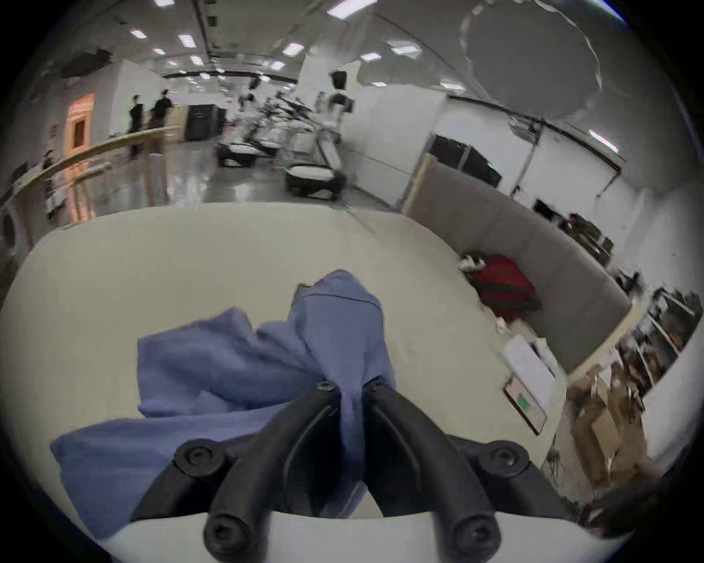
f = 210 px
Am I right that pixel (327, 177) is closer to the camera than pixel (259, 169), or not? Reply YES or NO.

YES.

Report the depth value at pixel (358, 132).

Around 2.66 m.

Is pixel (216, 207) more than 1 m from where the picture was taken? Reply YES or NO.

NO.

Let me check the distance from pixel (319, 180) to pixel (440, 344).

Around 2.07 m.

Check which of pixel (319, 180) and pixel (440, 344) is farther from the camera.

Pixel (319, 180).

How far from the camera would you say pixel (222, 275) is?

Around 0.39 m.

